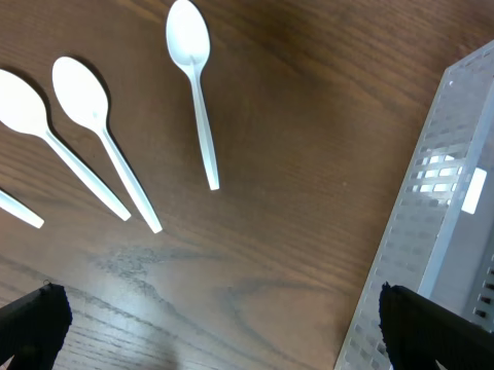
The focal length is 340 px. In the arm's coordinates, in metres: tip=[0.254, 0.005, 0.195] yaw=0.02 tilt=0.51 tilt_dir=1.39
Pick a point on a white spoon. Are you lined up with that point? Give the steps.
White spoon: at (187, 32)
Spot straight below the gripper: (193, 233)
Gap right in the image ≈ -0.008 m
Gap up in the image ≈ 0.178 m
Image right, in the arm's axes = (cos(yaw), sin(yaw)) = (cos(0.02), sin(0.02)) = (1.000, 0.020)
Image up, in the arm's axes = (-sin(yaw), cos(yaw)) = (-0.020, 1.000)
Move = gap right × image right + gap up × image up = -0.008 × (1.000, 0.020) + 0.178 × (-0.020, 1.000) = (-0.012, 0.178) m
New position = tip + move = (0.254, 0.005) + (-0.012, 0.178) = (0.242, 0.183) m
Distance to move = √((-0.012)² + 0.178²) = 0.178 m
Lined up (within 0.02 m)? 0.178 ≥ 0.02, so no
